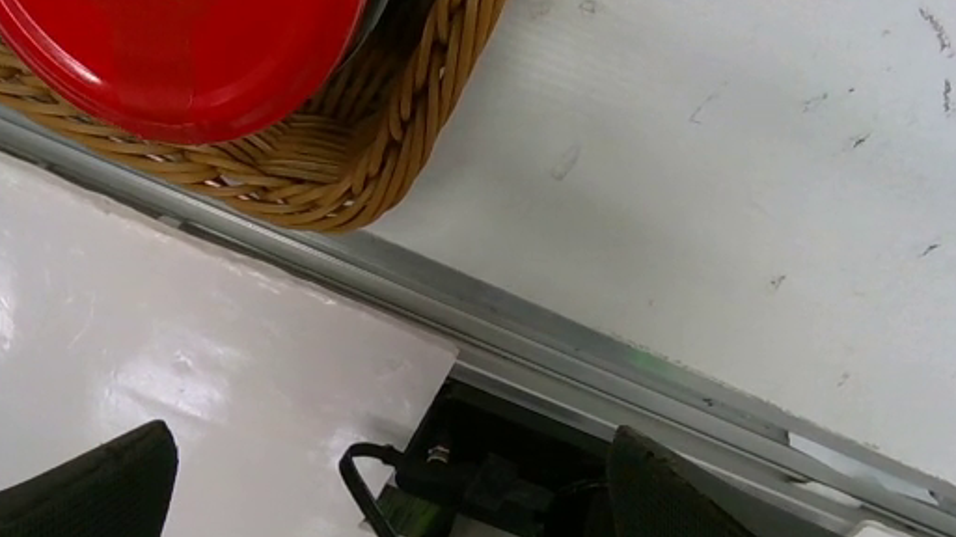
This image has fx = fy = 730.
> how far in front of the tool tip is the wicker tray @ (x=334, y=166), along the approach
10.5 cm
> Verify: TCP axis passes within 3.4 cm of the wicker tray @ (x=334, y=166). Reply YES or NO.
YES
